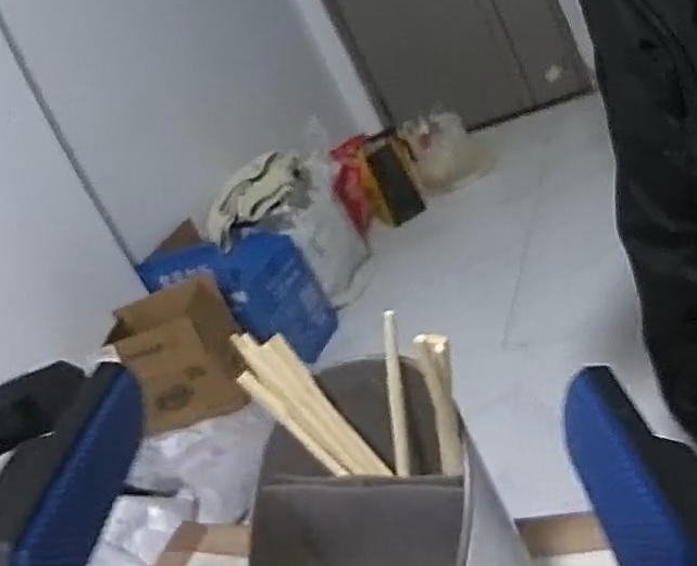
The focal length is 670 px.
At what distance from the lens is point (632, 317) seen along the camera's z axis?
114.3 centimetres

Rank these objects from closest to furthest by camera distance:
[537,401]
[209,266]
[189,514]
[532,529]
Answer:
[532,529] < [537,401] < [189,514] < [209,266]

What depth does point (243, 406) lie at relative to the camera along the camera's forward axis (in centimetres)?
125.9

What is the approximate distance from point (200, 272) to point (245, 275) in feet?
0.316

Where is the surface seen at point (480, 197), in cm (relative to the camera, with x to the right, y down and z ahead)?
(38.5, -24.6, 192.7)

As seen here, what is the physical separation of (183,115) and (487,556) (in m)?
1.692

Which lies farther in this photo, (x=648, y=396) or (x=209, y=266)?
(x=209, y=266)

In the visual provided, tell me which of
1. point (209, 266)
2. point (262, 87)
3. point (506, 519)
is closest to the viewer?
point (506, 519)

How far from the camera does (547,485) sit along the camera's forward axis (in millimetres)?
926

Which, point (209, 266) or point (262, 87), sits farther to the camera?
point (262, 87)

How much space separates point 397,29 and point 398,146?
69.8cm

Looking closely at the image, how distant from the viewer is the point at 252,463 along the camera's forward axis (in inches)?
46.99

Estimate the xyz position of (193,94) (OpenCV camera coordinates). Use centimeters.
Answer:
(-44.0, -52.2, 179.7)

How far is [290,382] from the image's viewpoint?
287 mm

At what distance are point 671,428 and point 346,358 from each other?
30.82 inches

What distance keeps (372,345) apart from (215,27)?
113.5 cm

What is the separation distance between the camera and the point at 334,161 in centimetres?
203.6

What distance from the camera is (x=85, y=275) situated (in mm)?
1362

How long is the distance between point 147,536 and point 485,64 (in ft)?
6.584

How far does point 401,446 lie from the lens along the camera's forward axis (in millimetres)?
280

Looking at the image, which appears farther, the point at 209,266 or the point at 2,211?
the point at 209,266

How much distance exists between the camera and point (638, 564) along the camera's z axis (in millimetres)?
90

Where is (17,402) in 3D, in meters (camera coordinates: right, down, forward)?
(-0.094, 0.036, 0.174)
